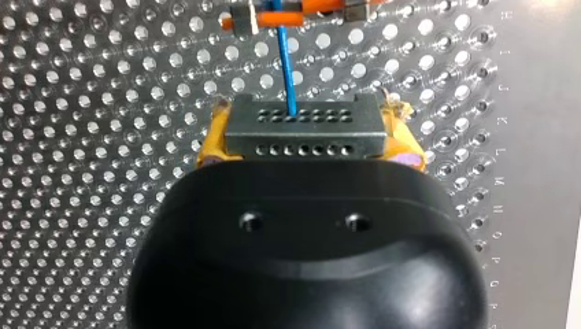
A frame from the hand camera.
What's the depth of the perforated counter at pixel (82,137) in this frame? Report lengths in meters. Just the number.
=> 0.320
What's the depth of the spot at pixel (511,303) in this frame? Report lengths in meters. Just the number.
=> 0.301
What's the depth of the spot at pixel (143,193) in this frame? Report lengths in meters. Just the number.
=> 0.329
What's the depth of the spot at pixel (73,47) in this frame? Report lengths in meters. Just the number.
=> 0.291
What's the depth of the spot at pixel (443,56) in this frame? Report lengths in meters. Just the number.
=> 0.246
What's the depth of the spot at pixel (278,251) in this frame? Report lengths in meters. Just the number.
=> 0.074
